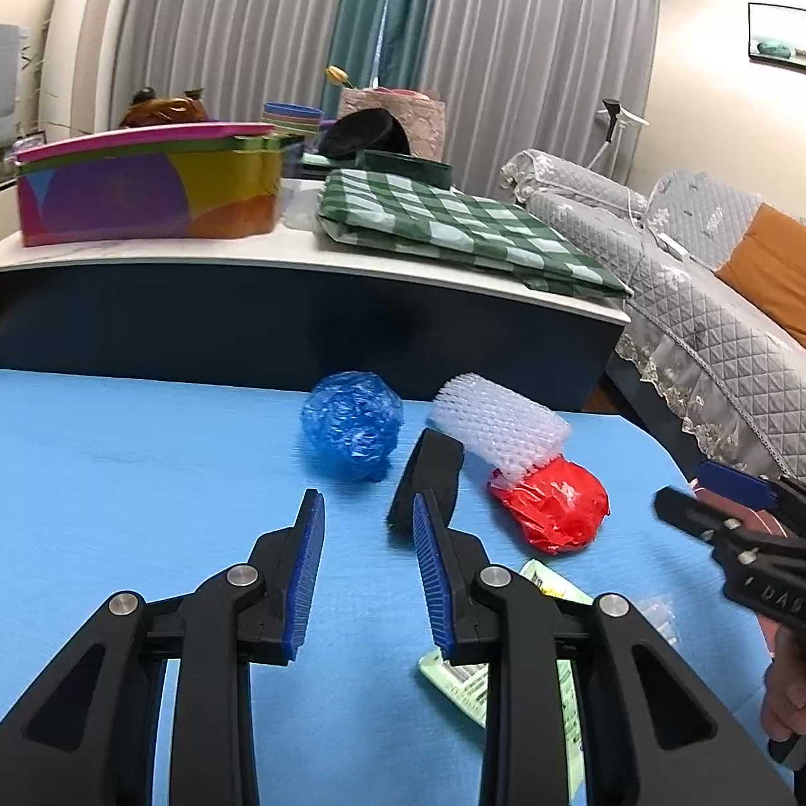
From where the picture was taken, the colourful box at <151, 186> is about twenty-two centimetres away.
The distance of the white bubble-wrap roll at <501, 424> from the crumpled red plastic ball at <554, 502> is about six centimetres.
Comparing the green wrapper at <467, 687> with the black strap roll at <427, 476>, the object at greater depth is the black strap roll.
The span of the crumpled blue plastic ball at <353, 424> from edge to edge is six centimetres.
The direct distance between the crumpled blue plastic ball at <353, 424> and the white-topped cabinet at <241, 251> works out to fourteen centimetres.
